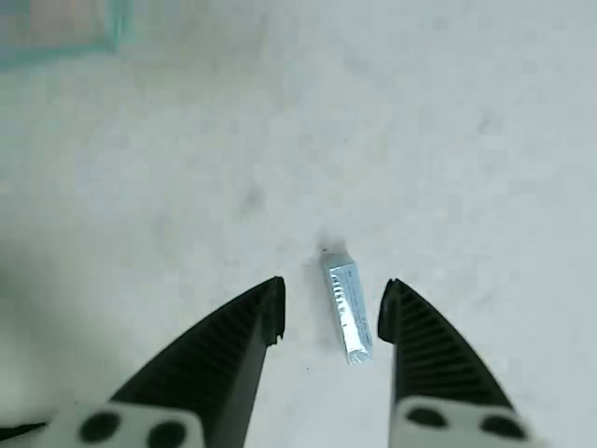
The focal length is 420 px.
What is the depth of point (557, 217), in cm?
26.1
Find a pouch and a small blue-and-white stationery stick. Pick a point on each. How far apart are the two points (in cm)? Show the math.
Pouch: at (57, 33), depth ≈ 20.6 cm
Small blue-and-white stationery stick: at (348, 309), depth ≈ 23.9 cm
Gap in the image plane ≈ 20.3 cm
Depth gap = 23.9 - 20.6 = 3.3 cm
Straight-line distance = √(gap in the image plane² + depth gap²) = √(20.3² + 3.3²) = 20.6 cm
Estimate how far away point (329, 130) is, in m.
0.231
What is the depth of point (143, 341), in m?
0.239
